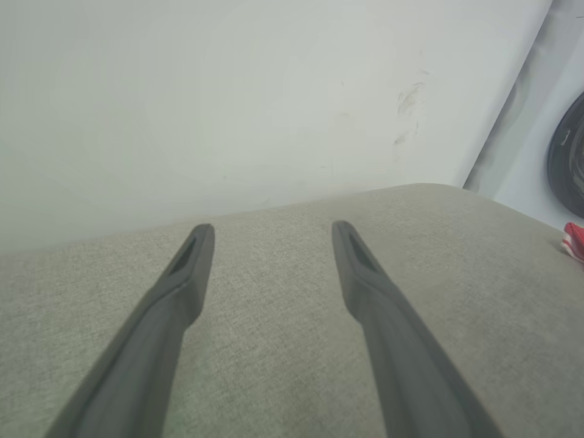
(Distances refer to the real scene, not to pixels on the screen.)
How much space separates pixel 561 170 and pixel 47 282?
1174 mm

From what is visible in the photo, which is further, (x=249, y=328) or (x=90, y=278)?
(x=90, y=278)

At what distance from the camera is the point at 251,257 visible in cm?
23.4

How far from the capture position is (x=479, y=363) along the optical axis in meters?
0.174

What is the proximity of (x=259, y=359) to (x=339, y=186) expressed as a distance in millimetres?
518

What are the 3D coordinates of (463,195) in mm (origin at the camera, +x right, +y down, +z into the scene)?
(266, -37, 462)

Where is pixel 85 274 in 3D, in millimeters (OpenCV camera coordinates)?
(-137, 37, 194)

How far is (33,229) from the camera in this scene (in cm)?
33.5

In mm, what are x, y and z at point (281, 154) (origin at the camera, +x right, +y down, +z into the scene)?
(-18, -111, 504)

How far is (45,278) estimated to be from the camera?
18.6 centimetres

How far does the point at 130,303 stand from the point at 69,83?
258mm

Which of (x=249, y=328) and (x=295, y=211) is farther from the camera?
(x=295, y=211)

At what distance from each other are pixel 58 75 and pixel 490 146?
44.74 inches

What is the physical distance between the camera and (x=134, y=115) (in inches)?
13.43

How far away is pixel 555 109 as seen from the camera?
2.665 ft

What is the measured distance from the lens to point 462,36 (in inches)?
24.90

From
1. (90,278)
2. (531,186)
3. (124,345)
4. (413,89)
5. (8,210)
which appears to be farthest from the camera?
(531,186)

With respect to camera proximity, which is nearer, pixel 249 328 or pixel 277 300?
pixel 249 328

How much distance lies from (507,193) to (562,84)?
0.337 m

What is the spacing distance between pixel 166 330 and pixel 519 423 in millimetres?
178

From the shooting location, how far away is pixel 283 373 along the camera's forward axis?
0.150 meters

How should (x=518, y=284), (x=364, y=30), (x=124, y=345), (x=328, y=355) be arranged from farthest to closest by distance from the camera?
1. (x=364, y=30)
2. (x=518, y=284)
3. (x=328, y=355)
4. (x=124, y=345)

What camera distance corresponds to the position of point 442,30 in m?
0.591
